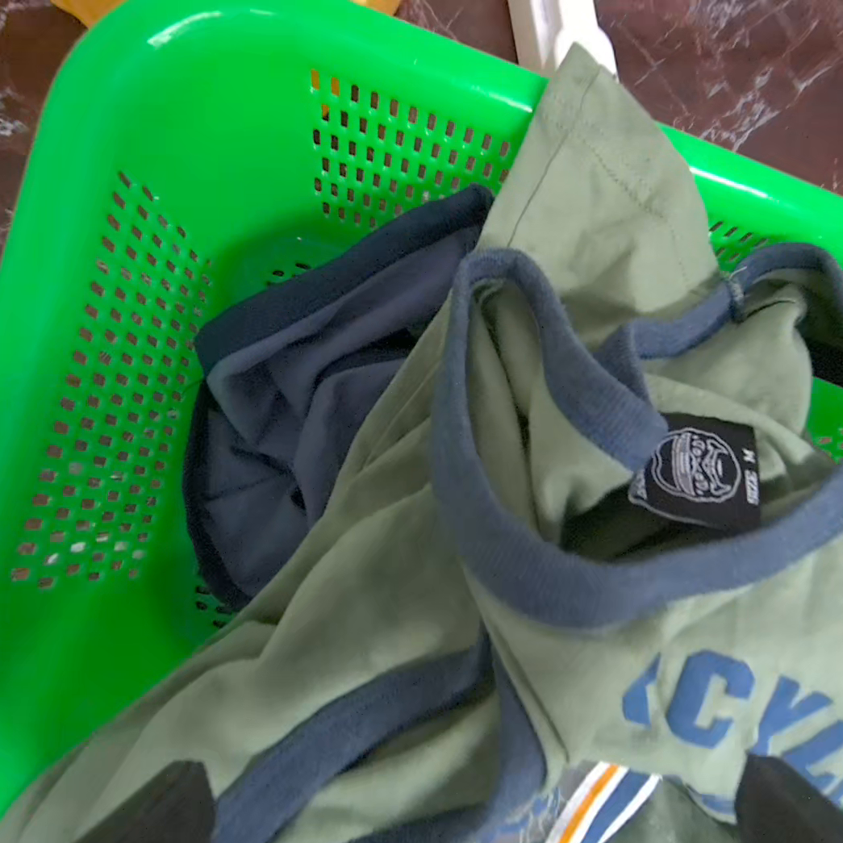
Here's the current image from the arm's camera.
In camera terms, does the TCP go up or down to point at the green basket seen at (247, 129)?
Up, as the camera sees it.
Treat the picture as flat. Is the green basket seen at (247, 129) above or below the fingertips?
The green basket seen at (247, 129) appears above the fingertips in the picture.
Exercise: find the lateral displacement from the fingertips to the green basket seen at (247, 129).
It comes to 3.4 in left.
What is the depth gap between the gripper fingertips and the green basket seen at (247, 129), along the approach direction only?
Approx. 7.1 in.
